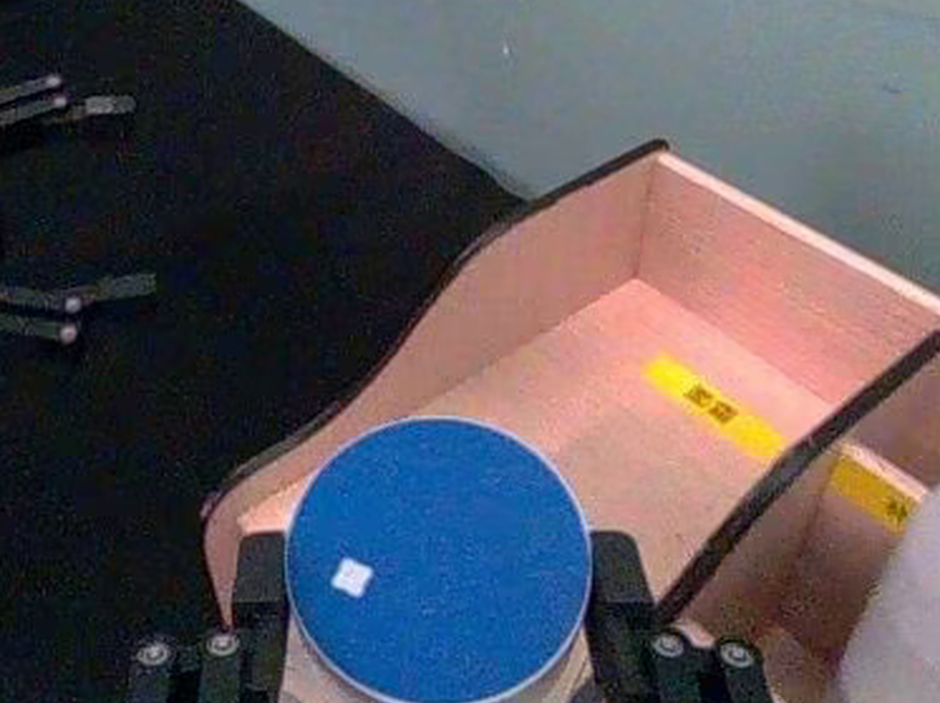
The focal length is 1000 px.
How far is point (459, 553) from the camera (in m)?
0.151
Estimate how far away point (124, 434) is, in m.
0.426
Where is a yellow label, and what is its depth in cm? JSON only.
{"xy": [737, 424], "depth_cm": 31.0}
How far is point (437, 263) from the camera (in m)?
0.510
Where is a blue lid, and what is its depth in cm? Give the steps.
Location: (439, 542)
Edge pixels: (286, 564), (588, 564)
Size in pixels = 588 - 286 = 302 px
Actual size ≈ 4.6 cm
Distance from the camera = focal length * actual size / size in pixels = 1000 * 4.6 / 302 = 15.2 cm
